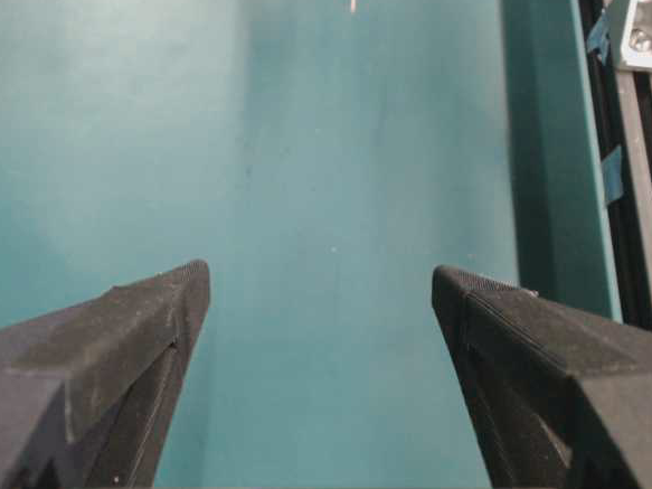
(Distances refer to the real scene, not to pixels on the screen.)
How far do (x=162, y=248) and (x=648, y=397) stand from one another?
18.8cm

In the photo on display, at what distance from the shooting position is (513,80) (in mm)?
296

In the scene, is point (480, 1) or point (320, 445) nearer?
point (320, 445)

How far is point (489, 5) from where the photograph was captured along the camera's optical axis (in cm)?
31.3

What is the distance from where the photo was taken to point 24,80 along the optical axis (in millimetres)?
274

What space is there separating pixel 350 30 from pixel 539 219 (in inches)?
4.37

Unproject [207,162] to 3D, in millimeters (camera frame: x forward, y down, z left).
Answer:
(265, -31, 44)

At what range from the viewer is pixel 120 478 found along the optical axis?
0.116 m

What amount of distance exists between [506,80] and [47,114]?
0.183 meters

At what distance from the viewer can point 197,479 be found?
217 mm

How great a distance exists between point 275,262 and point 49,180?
0.088 m

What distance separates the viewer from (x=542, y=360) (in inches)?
3.98

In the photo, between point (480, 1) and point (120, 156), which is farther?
point (480, 1)

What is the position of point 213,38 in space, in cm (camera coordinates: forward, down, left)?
(29.1, -8.5, 4.6)

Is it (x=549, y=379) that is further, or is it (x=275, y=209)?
(x=275, y=209)

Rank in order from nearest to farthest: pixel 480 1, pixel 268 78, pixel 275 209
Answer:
pixel 275 209 → pixel 268 78 → pixel 480 1

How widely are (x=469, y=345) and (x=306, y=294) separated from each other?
0.366ft

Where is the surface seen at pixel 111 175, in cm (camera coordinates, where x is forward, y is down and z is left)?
(25.9, -2.6, 7.9)

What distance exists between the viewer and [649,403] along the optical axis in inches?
3.50

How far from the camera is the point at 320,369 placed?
235 mm

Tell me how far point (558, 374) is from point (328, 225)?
0.167 metres

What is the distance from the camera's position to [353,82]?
0.288 metres

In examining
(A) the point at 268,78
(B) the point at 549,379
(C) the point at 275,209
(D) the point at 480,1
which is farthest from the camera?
(D) the point at 480,1
